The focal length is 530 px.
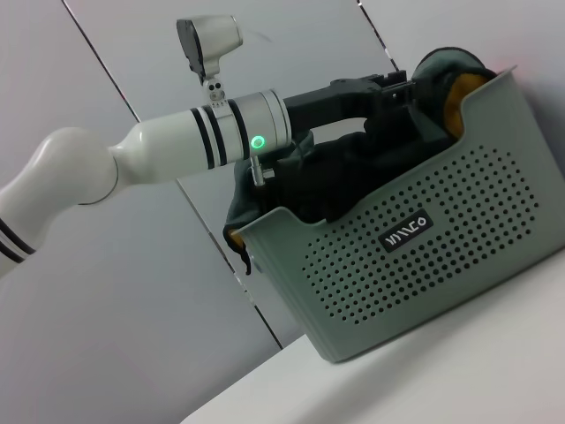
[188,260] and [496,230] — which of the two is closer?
[496,230]

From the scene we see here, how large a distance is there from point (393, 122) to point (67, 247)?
48.8 centimetres

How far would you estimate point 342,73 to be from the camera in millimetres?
844

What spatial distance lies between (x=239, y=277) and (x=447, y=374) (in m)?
0.418

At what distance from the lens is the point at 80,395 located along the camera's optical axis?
0.774 metres

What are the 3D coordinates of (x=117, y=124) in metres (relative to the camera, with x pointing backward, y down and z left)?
(-0.785, -0.130, 0.249)

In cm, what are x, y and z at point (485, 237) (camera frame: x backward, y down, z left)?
(-56.2, 2.4, -20.7)

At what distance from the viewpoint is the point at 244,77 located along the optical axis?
0.817m

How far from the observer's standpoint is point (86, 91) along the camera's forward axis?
0.777m

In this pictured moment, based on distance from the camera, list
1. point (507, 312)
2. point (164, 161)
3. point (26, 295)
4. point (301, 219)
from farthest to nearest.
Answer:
point (26, 295) → point (301, 219) → point (507, 312) → point (164, 161)

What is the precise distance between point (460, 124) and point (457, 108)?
0.056ft

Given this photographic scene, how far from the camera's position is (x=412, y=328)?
591mm

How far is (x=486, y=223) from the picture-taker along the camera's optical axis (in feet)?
1.842

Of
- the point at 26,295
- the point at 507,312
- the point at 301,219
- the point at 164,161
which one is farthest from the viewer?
the point at 26,295

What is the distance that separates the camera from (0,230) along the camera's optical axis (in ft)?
1.296

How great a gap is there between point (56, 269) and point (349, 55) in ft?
1.786

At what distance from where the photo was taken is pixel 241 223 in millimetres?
648

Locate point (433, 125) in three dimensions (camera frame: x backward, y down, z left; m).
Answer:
(-0.560, -0.092, -0.151)

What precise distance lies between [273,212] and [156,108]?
0.324 metres

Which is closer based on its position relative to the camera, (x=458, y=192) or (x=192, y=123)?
(x=192, y=123)

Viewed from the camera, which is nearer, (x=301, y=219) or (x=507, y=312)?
(x=507, y=312)

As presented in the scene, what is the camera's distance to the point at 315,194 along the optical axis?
1.830ft

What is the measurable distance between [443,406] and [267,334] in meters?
0.441
